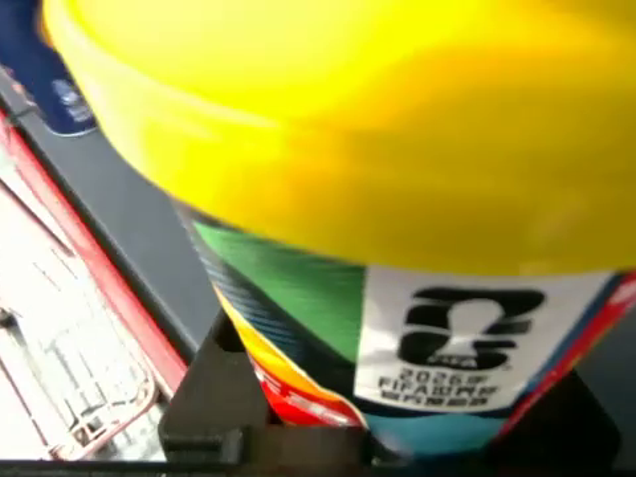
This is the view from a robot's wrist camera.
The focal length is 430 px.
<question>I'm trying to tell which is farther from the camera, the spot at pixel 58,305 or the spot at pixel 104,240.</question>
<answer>spot at pixel 58,305</answer>
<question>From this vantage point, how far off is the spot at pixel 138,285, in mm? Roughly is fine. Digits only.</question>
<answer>295</answer>
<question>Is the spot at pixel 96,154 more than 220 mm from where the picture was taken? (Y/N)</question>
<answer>Y</answer>
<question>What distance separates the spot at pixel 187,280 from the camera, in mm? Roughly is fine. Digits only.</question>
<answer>286</answer>
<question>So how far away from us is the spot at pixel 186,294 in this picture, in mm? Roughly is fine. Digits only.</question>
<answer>280</answer>
